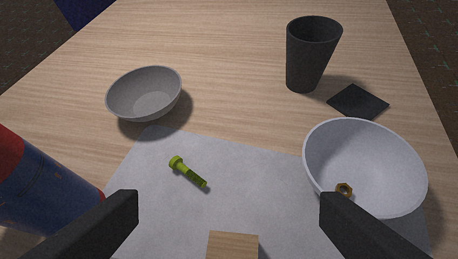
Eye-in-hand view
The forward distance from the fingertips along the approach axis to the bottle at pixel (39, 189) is 0.06 metres.
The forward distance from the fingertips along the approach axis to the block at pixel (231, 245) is 0.08 metres.
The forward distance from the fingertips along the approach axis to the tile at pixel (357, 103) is 0.22 metres.
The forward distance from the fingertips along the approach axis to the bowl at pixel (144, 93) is 0.27 metres.
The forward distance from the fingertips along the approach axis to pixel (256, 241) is 0.08 metres.
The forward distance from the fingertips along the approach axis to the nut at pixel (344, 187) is 0.13 metres.
